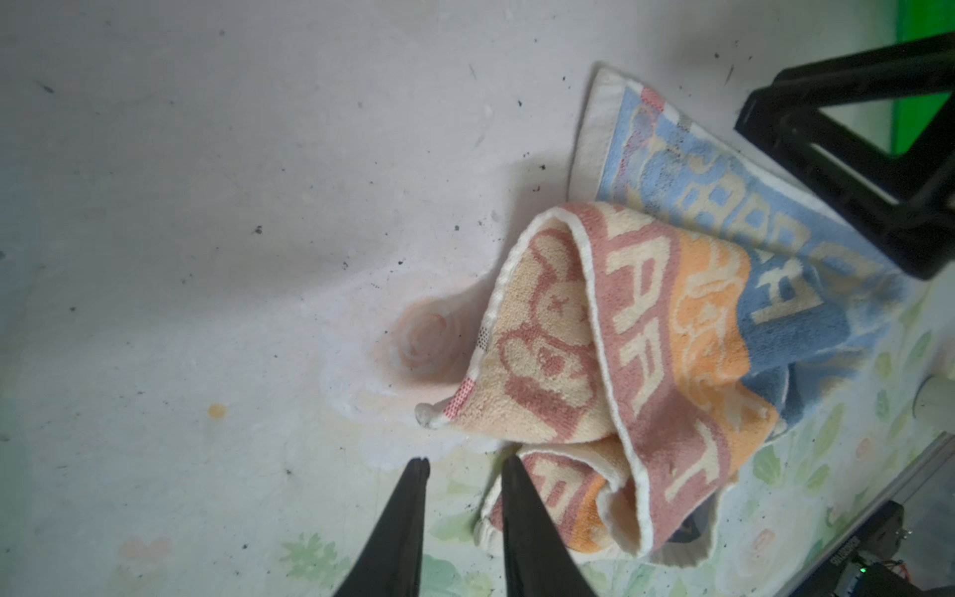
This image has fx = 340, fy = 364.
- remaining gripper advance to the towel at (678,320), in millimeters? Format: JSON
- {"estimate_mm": 100}
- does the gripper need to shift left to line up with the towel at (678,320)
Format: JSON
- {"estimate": false}
